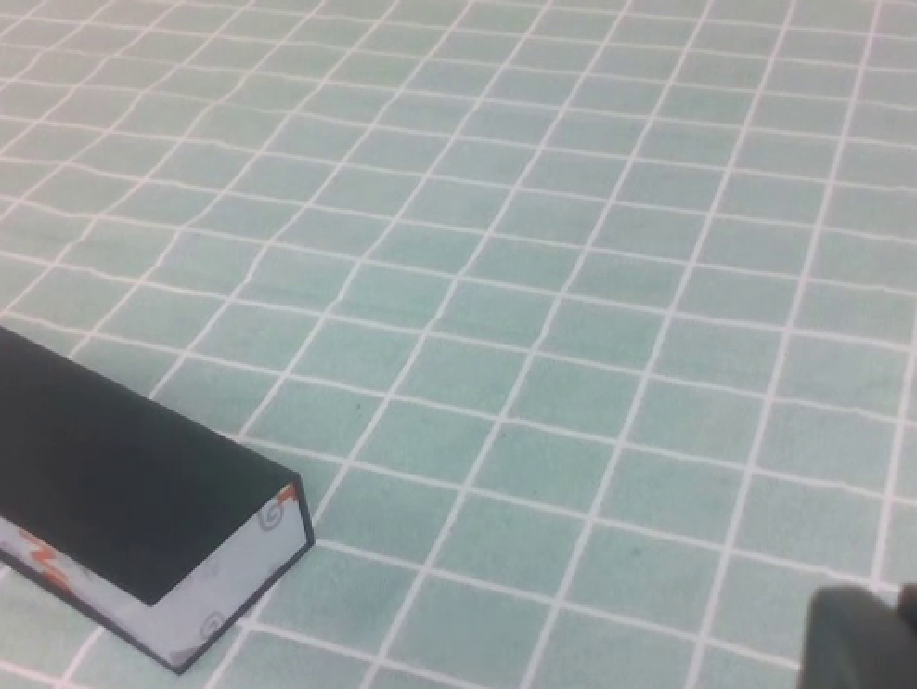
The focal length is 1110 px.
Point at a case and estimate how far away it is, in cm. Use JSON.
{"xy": [78, 474], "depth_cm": 38.5}
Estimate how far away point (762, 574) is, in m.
0.381
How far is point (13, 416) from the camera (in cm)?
41.0
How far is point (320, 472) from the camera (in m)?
0.432
